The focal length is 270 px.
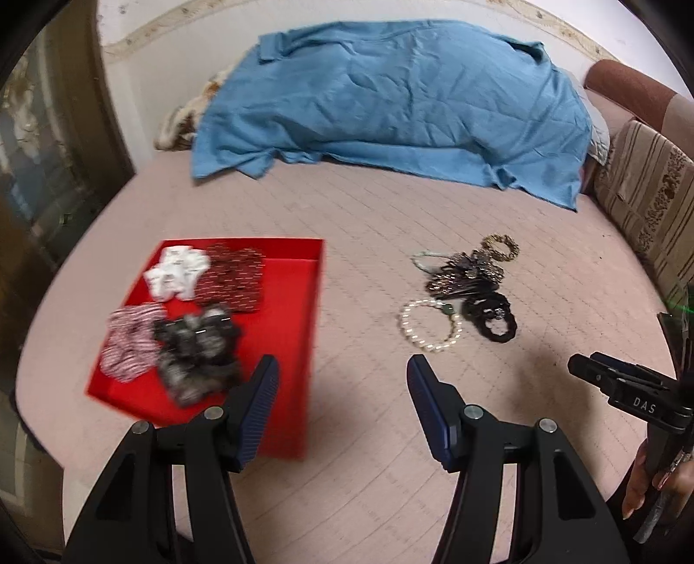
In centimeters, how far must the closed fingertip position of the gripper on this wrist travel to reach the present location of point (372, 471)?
12.4

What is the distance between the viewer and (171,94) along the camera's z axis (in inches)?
25.46

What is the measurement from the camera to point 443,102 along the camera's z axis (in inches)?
16.44

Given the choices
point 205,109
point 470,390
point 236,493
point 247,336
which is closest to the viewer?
point 236,493

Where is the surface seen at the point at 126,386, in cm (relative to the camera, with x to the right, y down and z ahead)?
(-23.8, 10.4, 20.3)

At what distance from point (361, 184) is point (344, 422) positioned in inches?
15.54

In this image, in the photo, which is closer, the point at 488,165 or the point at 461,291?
the point at 461,291

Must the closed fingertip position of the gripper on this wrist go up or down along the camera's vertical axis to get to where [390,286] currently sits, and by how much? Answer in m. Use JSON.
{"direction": "up", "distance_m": 0.040}

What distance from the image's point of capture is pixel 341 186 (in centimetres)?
45.1

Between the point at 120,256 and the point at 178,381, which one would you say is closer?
the point at 178,381

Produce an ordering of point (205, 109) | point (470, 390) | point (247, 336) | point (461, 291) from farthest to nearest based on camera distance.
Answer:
point (205, 109), point (461, 291), point (247, 336), point (470, 390)

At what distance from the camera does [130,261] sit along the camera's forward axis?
0.337 m

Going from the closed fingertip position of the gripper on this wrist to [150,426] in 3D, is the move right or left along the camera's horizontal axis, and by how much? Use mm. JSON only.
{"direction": "left", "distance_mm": 63}

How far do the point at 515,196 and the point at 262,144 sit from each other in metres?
0.563

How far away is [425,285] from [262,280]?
0.194m

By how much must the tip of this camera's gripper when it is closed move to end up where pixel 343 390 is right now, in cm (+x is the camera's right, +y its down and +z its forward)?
(-0.1, 5.5, 9.8)

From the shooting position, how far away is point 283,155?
52.1cm

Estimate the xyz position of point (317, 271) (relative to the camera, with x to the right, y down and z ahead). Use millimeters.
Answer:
(-30, -22, 296)

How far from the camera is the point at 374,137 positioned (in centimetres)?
49.3

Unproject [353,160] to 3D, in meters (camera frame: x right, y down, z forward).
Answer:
(0.019, -0.270, 0.507)

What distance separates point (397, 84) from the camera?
0.415m

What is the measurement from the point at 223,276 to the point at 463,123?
1.758 feet

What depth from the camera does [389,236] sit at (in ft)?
1.196

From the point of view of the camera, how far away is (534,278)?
31.9 centimetres

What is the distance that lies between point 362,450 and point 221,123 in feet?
2.201

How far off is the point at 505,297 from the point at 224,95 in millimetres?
753

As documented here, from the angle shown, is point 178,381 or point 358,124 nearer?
point 178,381
